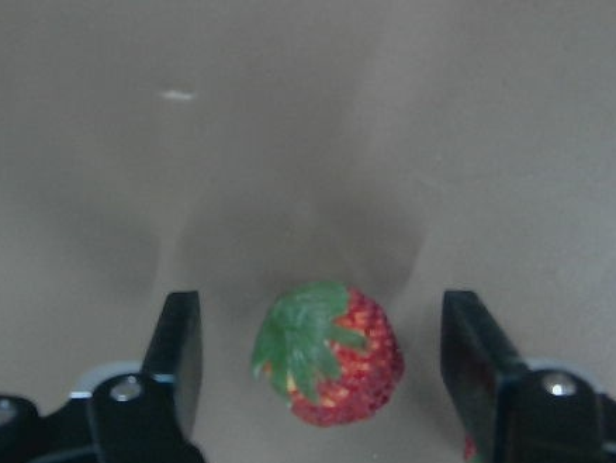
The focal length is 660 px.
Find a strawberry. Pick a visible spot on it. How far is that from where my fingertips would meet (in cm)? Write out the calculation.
Where the fingertips would meet: pixel (322, 326), depth ~ 15.9 cm
Strawberry: pixel (326, 352), depth ~ 13.7 cm
Forward = object depth - fingertip depth = 13.7 - 15.9 = -2.2 cm
Right of the fingertips ~ -0.1 cm
Down from the fingertips ~ 0.0 cm
Total distance = sqrt(forward**2 + right**2 + down**2) = sqrt((-2.2)**2 + (-0.1)**2 + 0.0**2) = 2.2 cm
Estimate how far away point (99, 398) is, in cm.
10.5
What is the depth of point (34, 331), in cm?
16.5
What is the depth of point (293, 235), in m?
0.152
